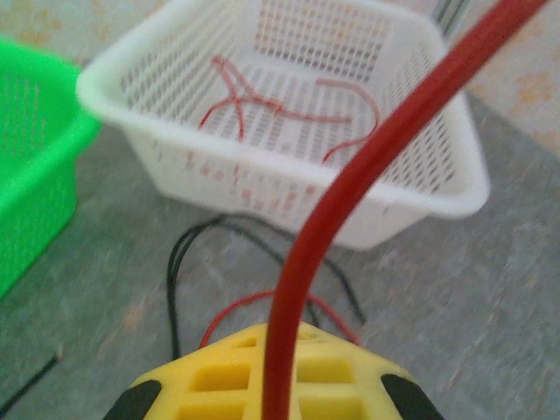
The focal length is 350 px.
**how far apart the spot at (240, 169) and the spot at (321, 63)
Give it in m. Number only.**
0.309

**Which one is more distant from the lens: the spot at (515, 14) or the spot at (240, 169)?**
spot at (240, 169)

**Which of these is closer to the viewer: the spot at (330, 144) or the spot at (353, 99)?**
spot at (330, 144)

**How far away does the spot at (522, 185) sit from the point where this was shot in m? Number only.**
0.408

**Please identify which of the spot at (321, 63) and the spot at (32, 167) is nearest the camera.**
spot at (32, 167)

**How far apart are the spot at (32, 167) and the spot at (353, 99) in real space, point to point in m? Number only.**
0.384

**What is the true 3D distance from the spot at (330, 144) to the spot at (515, 14) in m? Number only.**
0.345

